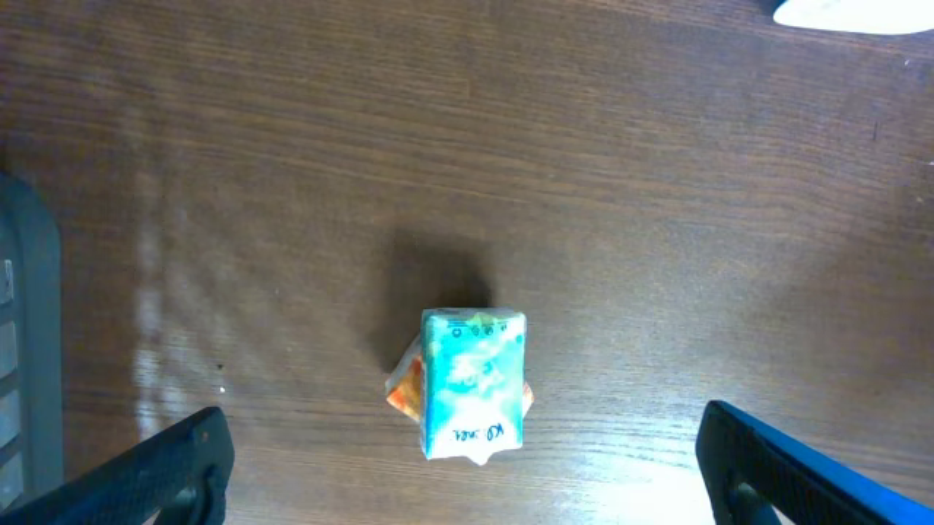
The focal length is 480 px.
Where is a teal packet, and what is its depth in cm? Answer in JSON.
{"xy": [472, 336], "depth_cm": 23.8}
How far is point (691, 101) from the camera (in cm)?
26.1
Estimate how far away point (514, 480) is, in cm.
31.4
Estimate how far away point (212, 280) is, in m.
0.273
